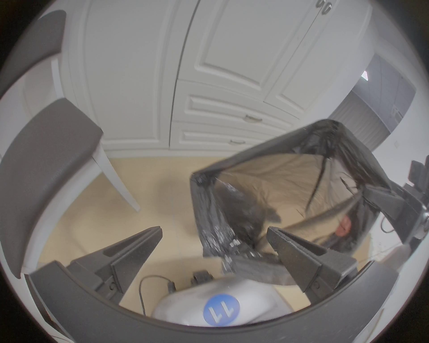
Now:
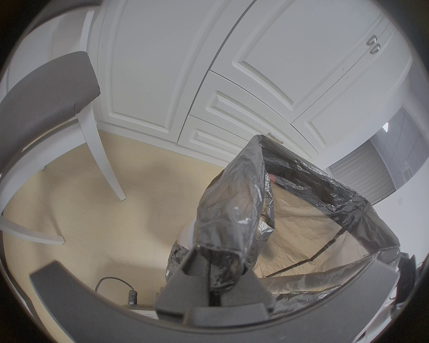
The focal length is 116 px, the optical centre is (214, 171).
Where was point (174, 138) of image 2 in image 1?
[165, 144]
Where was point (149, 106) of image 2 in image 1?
[135, 125]
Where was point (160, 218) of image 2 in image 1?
[175, 215]
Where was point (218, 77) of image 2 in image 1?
[186, 83]
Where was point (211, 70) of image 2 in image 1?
[179, 78]
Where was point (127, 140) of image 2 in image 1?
[125, 159]
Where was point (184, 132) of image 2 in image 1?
[173, 137]
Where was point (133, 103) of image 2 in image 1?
[121, 126]
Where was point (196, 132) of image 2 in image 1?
[183, 133]
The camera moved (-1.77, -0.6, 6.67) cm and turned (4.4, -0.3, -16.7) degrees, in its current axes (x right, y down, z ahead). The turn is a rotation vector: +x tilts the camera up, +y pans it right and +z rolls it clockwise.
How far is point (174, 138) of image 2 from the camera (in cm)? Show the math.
Same point in image 1: (165, 144)
Lens distortion: small
Without the rotation = (165, 144) rotated by (-4.4, 0.3, 16.7) degrees = (175, 141)
Shift in y = 141 − 138 = 3 px, too small to triangulate
Depth ≈ 52.3 cm
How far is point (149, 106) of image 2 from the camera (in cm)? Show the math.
Same point in image 1: (135, 125)
Lens distortion: too large to triangulate
Depth ≈ 37.8 cm
